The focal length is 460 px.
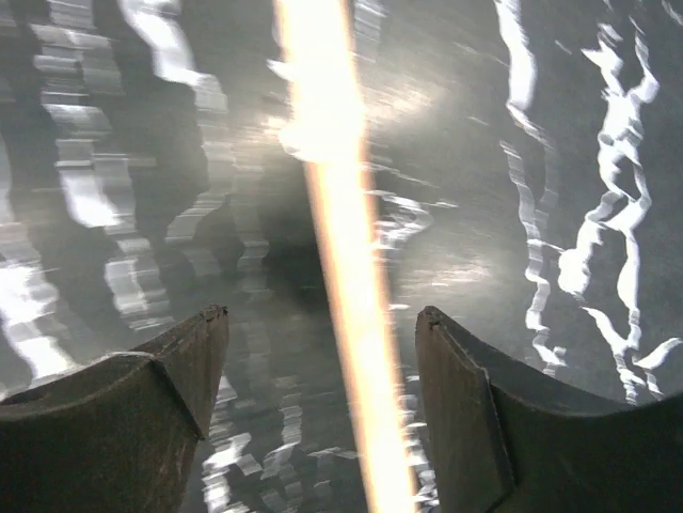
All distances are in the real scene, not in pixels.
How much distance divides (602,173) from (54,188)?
0.802 ft

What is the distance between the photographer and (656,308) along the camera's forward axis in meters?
0.222

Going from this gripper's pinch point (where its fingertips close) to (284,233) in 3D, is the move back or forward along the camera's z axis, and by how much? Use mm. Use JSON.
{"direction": "forward", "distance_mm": 61}

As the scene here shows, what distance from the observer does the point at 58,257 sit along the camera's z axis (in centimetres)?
20.9

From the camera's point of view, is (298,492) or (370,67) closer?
(370,67)

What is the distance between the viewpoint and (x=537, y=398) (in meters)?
0.073

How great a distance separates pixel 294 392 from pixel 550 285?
133mm

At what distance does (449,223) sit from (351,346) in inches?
2.91

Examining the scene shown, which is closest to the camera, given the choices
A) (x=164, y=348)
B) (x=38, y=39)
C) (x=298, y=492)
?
(x=164, y=348)

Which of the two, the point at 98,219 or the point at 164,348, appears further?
the point at 98,219

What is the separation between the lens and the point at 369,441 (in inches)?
9.16

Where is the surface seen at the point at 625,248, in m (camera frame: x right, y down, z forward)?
(0.134, -0.004, 0.215)

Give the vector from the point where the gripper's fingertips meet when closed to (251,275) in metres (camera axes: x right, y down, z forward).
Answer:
(-0.034, -0.011, 0.064)

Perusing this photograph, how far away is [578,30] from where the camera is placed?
0.639 ft

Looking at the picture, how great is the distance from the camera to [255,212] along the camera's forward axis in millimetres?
208

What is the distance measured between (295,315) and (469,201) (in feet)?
0.314

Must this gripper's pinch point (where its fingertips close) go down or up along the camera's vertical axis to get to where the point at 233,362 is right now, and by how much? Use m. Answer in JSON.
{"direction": "down", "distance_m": 0.032}

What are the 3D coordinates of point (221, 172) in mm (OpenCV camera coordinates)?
(-53, -37, 203)

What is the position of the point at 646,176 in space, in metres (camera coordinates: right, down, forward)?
(0.138, -0.036, 0.209)

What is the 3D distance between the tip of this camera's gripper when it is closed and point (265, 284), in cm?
7.1

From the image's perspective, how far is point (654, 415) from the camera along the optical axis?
1.62 inches

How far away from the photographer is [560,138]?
0.204 metres

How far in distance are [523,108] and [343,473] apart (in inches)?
7.73

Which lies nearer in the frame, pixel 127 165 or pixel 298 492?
pixel 127 165

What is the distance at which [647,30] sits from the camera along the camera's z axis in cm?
19.6

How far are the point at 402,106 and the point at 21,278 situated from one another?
7.44 inches

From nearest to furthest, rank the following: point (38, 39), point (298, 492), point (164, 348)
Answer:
point (164, 348), point (38, 39), point (298, 492)
